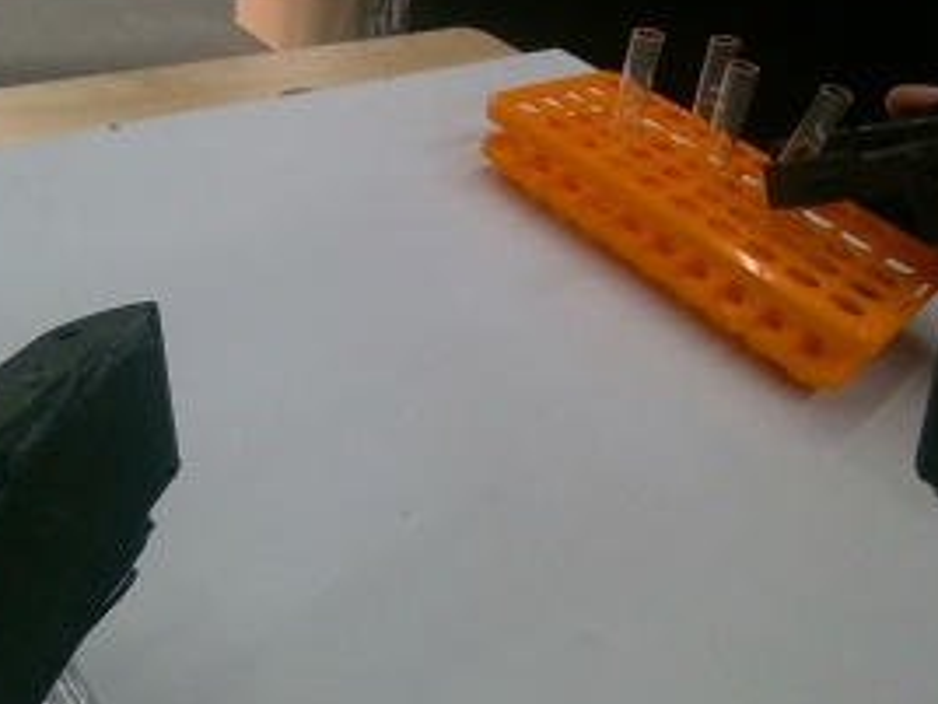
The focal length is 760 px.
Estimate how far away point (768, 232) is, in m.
0.38
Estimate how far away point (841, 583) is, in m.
0.28
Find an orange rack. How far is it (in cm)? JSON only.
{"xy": [813, 281], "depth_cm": 35.4}
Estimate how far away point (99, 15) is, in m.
2.13
